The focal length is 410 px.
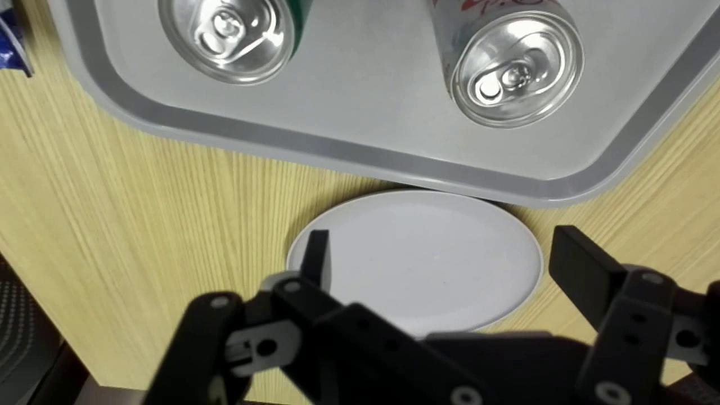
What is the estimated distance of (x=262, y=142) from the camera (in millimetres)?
319

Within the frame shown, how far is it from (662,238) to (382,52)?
1.084 feet

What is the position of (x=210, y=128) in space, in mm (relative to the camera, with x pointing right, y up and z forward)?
(-118, 53, 315)

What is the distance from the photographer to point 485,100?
0.589 feet

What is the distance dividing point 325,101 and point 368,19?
68 millimetres

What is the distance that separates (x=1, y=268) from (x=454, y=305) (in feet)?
2.920

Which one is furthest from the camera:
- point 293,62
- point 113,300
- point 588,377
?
point 113,300

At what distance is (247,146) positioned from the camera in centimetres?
32.0

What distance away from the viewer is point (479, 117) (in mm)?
186

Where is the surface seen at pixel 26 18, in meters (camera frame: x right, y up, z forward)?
(-0.225, 0.119, 0.274)

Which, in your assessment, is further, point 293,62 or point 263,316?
point 293,62

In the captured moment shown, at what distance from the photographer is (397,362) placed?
0.255 ft

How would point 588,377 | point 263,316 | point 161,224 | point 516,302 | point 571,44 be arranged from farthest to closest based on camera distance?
1. point 516,302
2. point 161,224
3. point 571,44
4. point 263,316
5. point 588,377

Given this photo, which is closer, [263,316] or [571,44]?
[263,316]

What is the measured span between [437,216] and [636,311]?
0.294 meters

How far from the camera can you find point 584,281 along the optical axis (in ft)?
0.446

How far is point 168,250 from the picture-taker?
0.446 metres

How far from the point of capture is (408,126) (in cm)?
31.7

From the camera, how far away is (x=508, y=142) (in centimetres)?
32.4

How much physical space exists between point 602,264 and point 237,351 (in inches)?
4.24

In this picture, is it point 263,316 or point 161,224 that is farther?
point 161,224

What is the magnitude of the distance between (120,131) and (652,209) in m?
0.465

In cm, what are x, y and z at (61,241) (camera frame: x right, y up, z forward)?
(-32.6, -4.7, 44.2)
